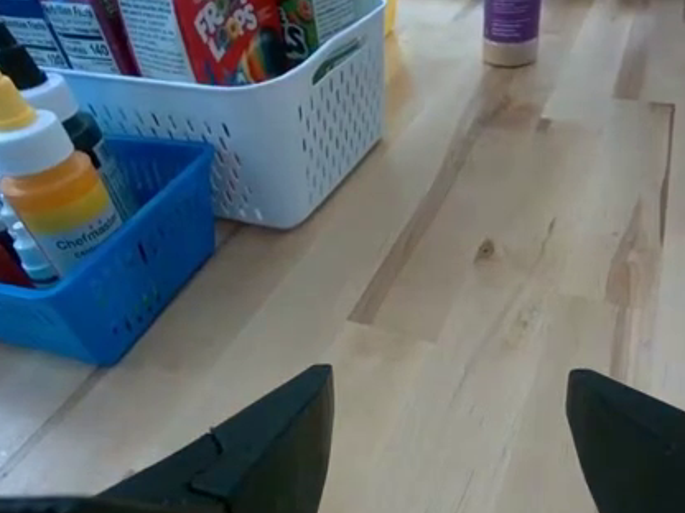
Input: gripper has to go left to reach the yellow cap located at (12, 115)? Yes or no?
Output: Yes.
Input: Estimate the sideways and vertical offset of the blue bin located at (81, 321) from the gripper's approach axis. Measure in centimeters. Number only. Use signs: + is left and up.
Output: (13.7, -2.5)
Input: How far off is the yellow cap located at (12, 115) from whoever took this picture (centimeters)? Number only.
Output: 19.1
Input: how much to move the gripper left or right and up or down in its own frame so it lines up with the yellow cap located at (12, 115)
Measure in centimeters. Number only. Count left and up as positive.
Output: (15.2, 5.2)
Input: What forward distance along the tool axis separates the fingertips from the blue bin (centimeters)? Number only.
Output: 9.5
